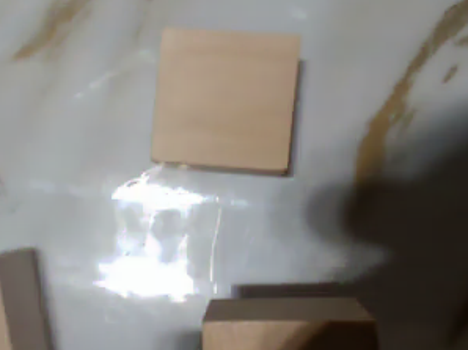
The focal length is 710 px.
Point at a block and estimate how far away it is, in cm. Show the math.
Pixel: (226, 69)
Edges: (157, 92), (293, 105)
Size in pixels = √((293 - 157)² + (105 - 92)²) = 137 px
Real size ≈ 4.6 cm
Distance = focal length · real size / size in pixels = 710 · 4.6 / 137 = 23.8 cm
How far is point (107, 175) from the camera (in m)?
0.288
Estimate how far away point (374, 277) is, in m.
0.282
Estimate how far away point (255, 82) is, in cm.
23.9
